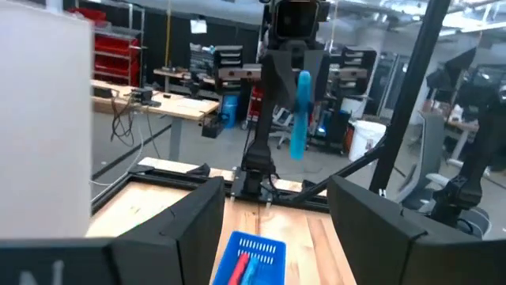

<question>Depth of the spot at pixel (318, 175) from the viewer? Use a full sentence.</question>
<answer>The depth of the spot at pixel (318, 175) is 318.7 cm.</answer>
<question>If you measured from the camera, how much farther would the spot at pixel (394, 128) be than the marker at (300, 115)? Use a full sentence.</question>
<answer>The distance from the camera to the spot at pixel (394, 128) exceeds that to the marker at (300, 115) by 44.7 cm.</answer>
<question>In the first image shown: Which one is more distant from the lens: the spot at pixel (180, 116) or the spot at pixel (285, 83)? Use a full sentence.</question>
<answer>For the spot at pixel (180, 116) versus the spot at pixel (285, 83), the deeper object is the spot at pixel (180, 116).</answer>
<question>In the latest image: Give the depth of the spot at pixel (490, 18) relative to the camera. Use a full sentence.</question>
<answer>The distance between the lens and the spot at pixel (490, 18) is 401.2 cm.</answer>
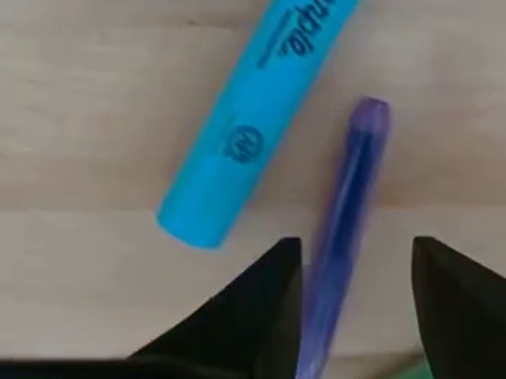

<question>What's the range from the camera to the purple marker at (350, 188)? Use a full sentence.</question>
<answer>The distance from the camera to the purple marker at (350, 188) is 13.3 cm.</answer>
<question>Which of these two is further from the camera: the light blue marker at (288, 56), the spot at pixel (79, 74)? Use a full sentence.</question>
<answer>As for the light blue marker at (288, 56) and the spot at pixel (79, 74), the farther away is the spot at pixel (79, 74).</answer>
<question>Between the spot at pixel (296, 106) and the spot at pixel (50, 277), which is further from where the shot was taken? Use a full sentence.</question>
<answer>Of the spot at pixel (50, 277) and the spot at pixel (296, 106), the more remote from the camera is the spot at pixel (50, 277).</answer>
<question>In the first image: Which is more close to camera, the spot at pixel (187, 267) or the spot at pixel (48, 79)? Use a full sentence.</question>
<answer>Of the two, the spot at pixel (187, 267) and the spot at pixel (48, 79), the one nearest the camera is the spot at pixel (187, 267).</answer>
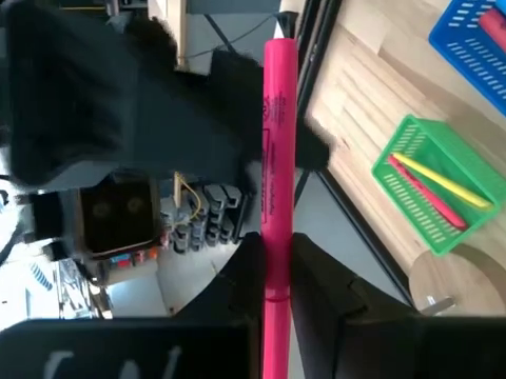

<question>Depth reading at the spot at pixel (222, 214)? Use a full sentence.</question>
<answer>From the viewpoint of this photo, the spot at pixel (222, 214) is 365.5 cm away.</answer>
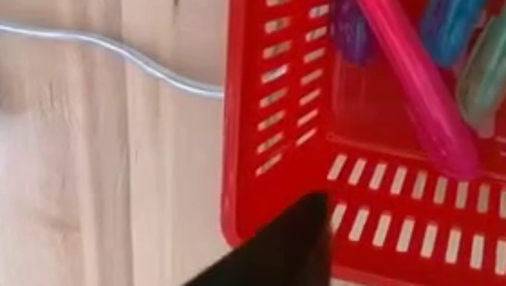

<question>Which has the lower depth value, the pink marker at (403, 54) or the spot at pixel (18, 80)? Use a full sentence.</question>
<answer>The pink marker at (403, 54) and the spot at pixel (18, 80) differ in depth, and the closer of them is the pink marker at (403, 54).</answer>
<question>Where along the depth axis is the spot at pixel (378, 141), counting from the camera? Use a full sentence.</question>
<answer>The scene depth at the spot at pixel (378, 141) is 19.9 cm.</answer>
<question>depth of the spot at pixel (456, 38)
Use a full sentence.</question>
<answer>Relative to the camera, the spot at pixel (456, 38) sits at a depth of 16.9 cm.</answer>
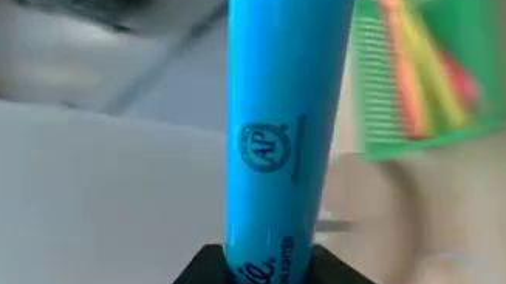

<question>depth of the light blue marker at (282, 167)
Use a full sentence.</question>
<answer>The depth of the light blue marker at (282, 167) is 7.9 cm.</answer>
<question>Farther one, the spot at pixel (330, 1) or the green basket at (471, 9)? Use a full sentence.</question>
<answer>Between the green basket at (471, 9) and the spot at pixel (330, 1), the one that lies farther from the camera is the green basket at (471, 9).</answer>
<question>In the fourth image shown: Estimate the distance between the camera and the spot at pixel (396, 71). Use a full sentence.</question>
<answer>The image puts the spot at pixel (396, 71) at a depth of 17.4 cm.</answer>
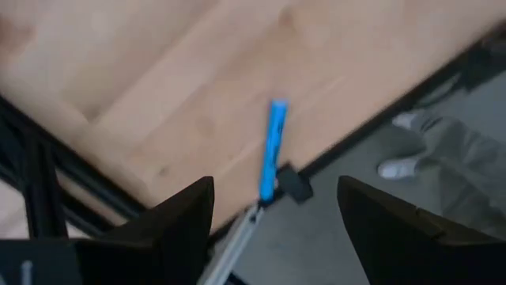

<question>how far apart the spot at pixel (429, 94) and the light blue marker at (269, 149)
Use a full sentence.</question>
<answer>Taking depth into account, the spot at pixel (429, 94) and the light blue marker at (269, 149) are 18.7 cm apart.</answer>
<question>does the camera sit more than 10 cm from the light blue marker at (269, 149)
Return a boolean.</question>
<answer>True</answer>
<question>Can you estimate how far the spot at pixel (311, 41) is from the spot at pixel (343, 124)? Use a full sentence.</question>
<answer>The actual distance between the spot at pixel (343, 124) and the spot at pixel (311, 41) is close to 10.0 cm.</answer>
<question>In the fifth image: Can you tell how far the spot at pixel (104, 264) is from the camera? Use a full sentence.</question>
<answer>From the lens, the spot at pixel (104, 264) is about 29.6 cm away.</answer>
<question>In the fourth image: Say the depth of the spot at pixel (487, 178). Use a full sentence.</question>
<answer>The z-distance from the camera to the spot at pixel (487, 178) is 18.7 cm.</answer>
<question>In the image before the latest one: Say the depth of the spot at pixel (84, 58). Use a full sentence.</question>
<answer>The spot at pixel (84, 58) is at a depth of 395.3 cm.</answer>
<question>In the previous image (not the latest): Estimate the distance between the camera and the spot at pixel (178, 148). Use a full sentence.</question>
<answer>The z-distance from the camera to the spot at pixel (178, 148) is 34.3 cm.</answer>
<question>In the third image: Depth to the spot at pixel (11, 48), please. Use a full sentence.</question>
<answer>Relative to the camera, the spot at pixel (11, 48) sits at a depth of 9.6 cm.</answer>
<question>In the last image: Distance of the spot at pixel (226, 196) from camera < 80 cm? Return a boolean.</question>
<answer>True</answer>
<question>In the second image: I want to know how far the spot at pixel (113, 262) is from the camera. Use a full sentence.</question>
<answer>The spot at pixel (113, 262) lies at roughly 14.6 cm from the camera.</answer>
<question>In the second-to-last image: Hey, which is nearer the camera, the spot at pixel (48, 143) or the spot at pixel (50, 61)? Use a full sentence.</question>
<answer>Comparing the spot at pixel (48, 143) with the spot at pixel (50, 61), the nearer to the camera is the spot at pixel (48, 143).</answer>
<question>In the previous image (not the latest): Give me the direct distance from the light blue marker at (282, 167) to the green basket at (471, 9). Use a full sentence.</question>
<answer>The 3D distance between the light blue marker at (282, 167) and the green basket at (471, 9) comes to 35.4 cm.</answer>
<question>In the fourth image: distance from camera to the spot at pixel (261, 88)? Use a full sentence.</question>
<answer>The spot at pixel (261, 88) appears at a camera distance of 16.0 cm.</answer>
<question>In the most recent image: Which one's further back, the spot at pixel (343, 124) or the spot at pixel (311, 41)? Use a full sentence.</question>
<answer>For the spot at pixel (343, 124) versus the spot at pixel (311, 41), the deeper object is the spot at pixel (343, 124).</answer>
